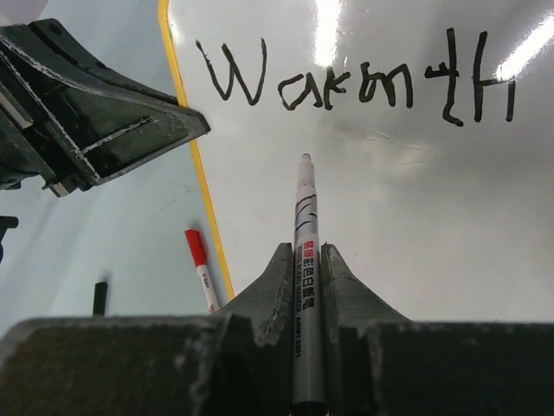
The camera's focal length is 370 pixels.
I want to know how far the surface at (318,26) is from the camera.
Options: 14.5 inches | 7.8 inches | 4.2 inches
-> 7.8 inches
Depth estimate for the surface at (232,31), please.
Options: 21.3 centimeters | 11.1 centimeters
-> 21.3 centimeters
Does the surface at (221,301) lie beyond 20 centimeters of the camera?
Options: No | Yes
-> Yes
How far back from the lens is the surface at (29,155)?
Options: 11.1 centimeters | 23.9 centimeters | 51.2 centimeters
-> 23.9 centimeters
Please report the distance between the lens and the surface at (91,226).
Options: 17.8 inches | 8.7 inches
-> 17.8 inches
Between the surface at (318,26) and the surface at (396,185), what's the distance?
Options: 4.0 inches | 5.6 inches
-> 4.0 inches
